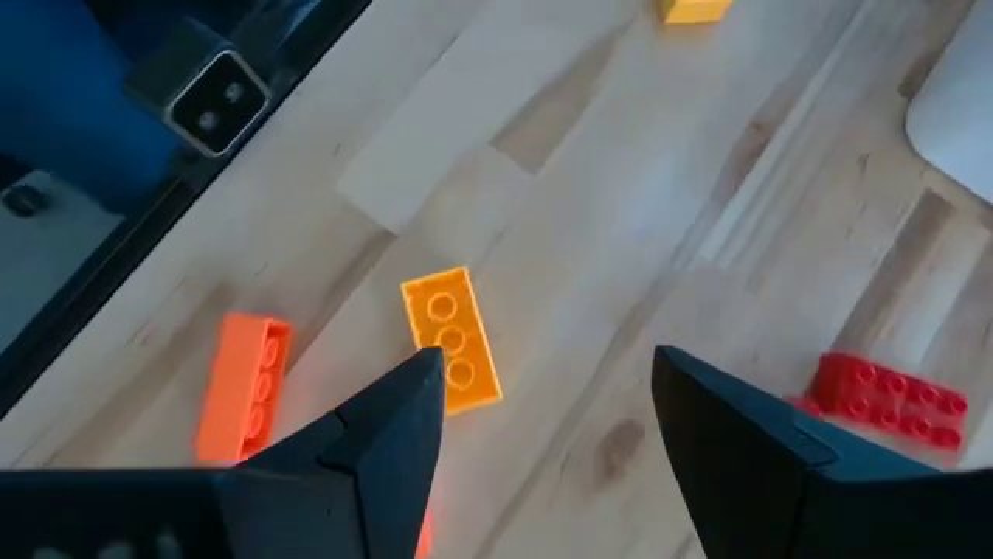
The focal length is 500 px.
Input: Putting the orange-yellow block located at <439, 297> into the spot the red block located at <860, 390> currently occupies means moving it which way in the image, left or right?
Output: Right.
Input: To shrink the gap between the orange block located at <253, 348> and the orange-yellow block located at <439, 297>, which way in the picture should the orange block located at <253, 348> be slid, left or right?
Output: Right.
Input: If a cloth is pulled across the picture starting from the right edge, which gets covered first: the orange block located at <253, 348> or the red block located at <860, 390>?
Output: The red block.
